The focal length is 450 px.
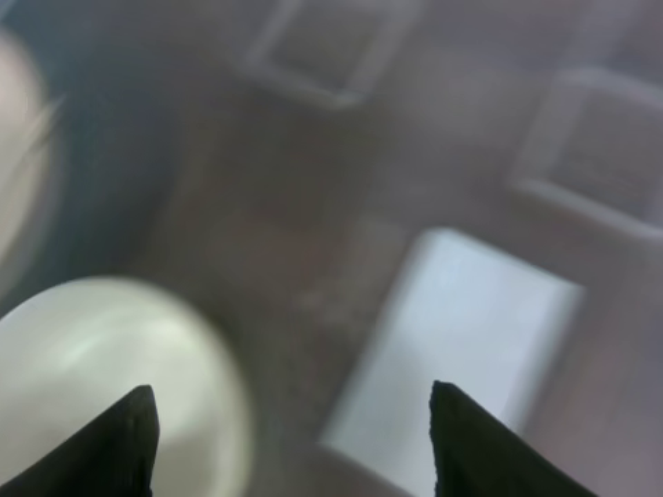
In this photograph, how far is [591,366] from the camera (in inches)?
8.95

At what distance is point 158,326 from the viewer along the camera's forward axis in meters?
0.210

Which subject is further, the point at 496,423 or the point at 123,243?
the point at 123,243

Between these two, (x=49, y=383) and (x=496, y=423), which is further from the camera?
(x=49, y=383)

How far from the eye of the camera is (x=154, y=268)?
248mm

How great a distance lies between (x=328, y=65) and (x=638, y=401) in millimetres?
239

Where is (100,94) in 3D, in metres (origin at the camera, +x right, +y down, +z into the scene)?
(-0.152, -0.101, 0.278)

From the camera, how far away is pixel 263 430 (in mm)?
225

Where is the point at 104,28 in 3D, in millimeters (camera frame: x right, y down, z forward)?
(-158, -153, 293)

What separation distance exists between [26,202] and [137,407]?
247mm

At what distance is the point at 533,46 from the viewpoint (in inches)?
10.66

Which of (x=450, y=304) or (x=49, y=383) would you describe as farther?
(x=450, y=304)

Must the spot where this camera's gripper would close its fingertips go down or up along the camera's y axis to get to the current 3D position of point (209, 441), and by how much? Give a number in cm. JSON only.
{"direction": "down", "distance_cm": 5.4}

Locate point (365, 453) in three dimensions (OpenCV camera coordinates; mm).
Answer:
(16, 100, 220)

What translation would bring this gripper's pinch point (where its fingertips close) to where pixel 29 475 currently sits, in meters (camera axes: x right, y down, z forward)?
(-0.030, -0.004, -0.038)

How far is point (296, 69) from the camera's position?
276 mm

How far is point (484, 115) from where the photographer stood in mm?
263

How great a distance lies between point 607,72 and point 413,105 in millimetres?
106

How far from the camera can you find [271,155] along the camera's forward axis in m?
0.262

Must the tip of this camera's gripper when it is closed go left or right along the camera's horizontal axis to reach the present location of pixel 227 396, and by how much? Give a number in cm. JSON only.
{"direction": "left", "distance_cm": 3.1}

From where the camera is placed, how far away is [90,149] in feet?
0.881

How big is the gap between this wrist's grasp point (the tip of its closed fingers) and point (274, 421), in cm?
14.3

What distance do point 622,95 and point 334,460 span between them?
247 mm

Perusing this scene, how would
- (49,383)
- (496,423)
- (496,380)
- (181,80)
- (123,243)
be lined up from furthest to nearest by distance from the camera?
(181,80), (123,243), (496,380), (49,383), (496,423)

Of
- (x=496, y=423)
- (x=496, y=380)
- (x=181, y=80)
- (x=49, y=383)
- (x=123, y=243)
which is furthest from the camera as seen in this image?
(x=181, y=80)

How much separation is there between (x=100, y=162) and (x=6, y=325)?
12.7cm

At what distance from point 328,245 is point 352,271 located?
0.020m
